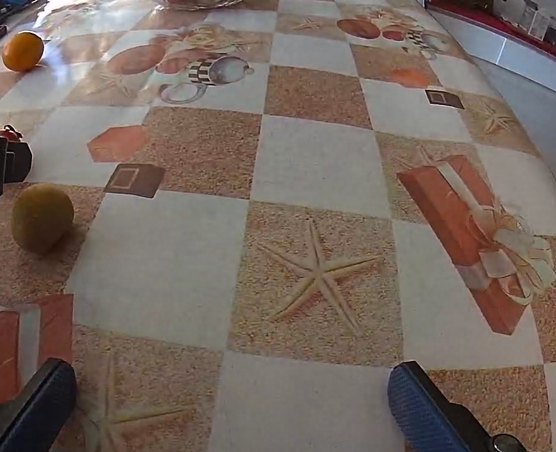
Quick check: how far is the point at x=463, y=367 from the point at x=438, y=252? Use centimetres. 5.0 cm
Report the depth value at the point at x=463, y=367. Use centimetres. 11.5 cm
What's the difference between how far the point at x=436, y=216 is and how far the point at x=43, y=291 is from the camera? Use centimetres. 4.2 cm
